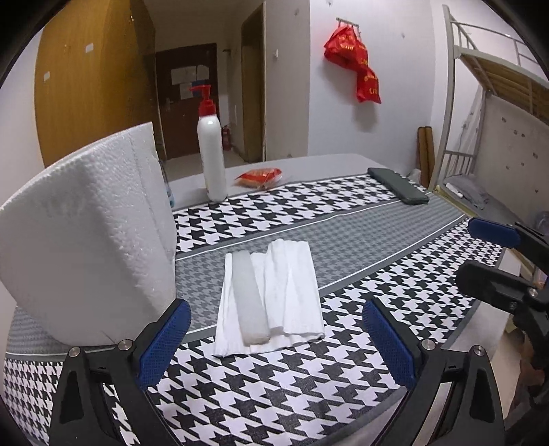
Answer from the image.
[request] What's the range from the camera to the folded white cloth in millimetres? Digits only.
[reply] 188
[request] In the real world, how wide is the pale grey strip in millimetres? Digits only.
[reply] 24
